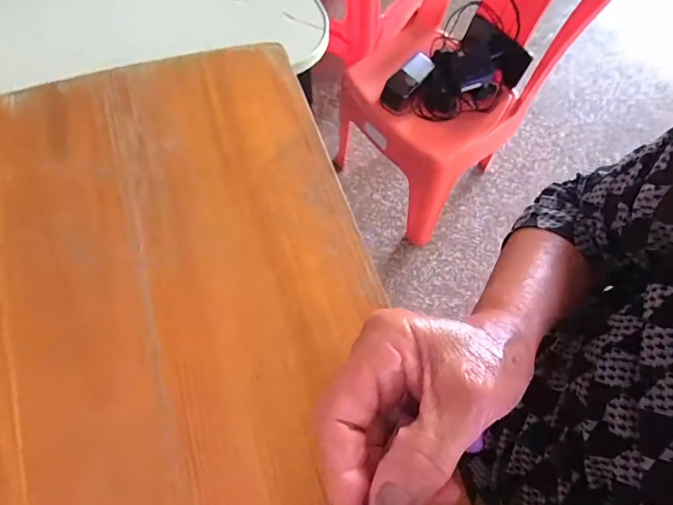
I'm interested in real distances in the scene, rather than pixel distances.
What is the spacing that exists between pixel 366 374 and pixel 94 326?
0.194m

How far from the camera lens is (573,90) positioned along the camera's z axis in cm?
125.8

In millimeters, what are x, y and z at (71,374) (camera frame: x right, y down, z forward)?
(-158, 73, 265)

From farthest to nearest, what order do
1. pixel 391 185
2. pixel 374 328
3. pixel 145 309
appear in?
1. pixel 391 185
2. pixel 145 309
3. pixel 374 328

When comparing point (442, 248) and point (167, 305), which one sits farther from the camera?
point (442, 248)

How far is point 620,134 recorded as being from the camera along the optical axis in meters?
1.236

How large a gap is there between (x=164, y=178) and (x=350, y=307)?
165 mm

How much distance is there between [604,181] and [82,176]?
0.367 m

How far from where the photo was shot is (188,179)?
12.53 inches

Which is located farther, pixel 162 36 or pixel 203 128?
pixel 162 36

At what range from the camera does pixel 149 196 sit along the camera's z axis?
0.311 meters

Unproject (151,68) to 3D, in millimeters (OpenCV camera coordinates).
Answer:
(-149, -150, 357)

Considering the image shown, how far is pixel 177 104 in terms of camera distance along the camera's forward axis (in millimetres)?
345

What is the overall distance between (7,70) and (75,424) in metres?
0.360

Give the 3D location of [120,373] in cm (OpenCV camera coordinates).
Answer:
(-12.8, 7.2, 26.3)

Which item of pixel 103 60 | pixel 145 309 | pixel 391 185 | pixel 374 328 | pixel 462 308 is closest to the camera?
pixel 374 328

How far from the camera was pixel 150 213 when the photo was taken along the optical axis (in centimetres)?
30.4

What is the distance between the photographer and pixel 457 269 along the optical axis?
108.4 centimetres

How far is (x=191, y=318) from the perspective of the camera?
0.273 m

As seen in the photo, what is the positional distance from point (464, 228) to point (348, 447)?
102.4cm

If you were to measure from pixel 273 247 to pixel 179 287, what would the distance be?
0.213ft

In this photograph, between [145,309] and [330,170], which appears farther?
[330,170]

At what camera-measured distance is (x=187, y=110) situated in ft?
1.129
